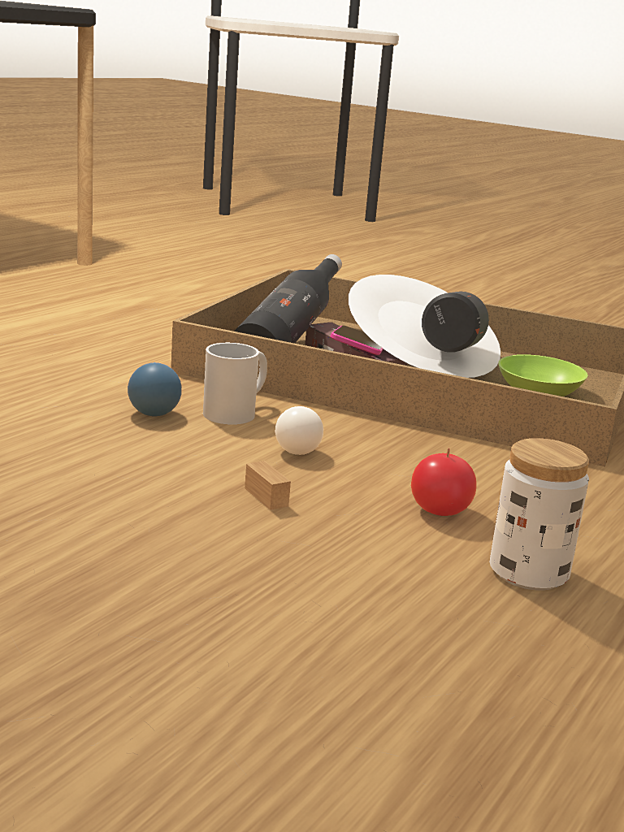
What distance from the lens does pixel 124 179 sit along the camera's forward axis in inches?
117.95

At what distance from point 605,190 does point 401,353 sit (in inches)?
95.92

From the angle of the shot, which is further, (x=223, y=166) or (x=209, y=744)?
(x=223, y=166)

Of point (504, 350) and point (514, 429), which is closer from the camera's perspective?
point (514, 429)

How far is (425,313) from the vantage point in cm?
147.8

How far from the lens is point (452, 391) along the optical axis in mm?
1310

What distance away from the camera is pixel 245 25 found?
244.0cm

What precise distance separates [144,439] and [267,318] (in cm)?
31.5

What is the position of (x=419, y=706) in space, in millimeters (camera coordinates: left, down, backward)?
(-82, 221, -790)

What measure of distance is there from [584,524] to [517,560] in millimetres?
183

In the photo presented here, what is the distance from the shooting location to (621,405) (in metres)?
1.32

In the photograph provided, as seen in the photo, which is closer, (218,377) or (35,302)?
(218,377)

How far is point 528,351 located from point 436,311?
0.26 m

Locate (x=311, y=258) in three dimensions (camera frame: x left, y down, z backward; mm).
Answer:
(1, -335, -2217)

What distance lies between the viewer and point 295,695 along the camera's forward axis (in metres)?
0.79

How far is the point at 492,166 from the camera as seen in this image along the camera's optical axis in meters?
4.00

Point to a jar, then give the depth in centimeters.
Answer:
[539, 513], 93.6 centimeters

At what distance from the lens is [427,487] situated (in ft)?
3.52

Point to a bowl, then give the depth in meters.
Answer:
[542, 372], 1.538 meters
